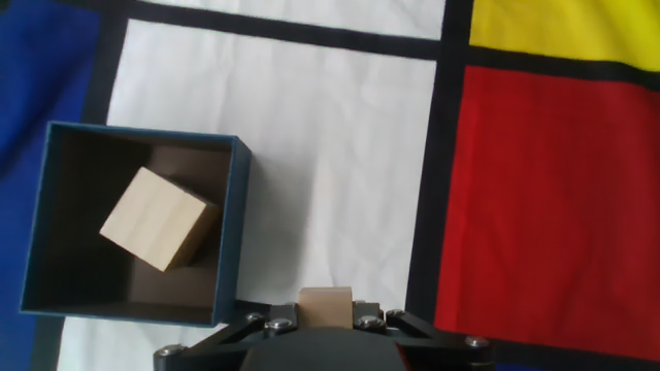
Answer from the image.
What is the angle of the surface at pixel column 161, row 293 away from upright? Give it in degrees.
89
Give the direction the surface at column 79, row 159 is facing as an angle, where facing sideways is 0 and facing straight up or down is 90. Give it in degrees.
3
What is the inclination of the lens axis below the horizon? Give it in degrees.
84
